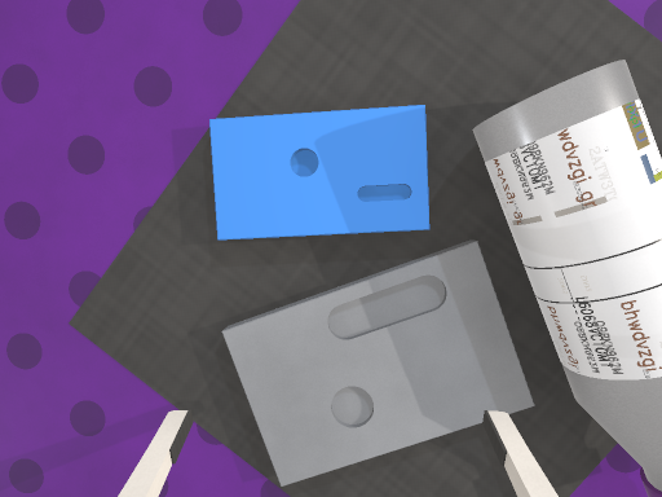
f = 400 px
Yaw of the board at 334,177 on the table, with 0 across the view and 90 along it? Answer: 3°
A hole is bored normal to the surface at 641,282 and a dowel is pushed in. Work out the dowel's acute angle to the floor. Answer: 80°
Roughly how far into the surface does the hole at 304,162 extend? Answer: 0.5 cm
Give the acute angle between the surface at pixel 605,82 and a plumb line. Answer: 75°
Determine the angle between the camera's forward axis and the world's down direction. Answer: 5°
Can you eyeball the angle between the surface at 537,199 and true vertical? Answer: 36°
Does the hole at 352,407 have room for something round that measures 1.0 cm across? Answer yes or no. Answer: yes
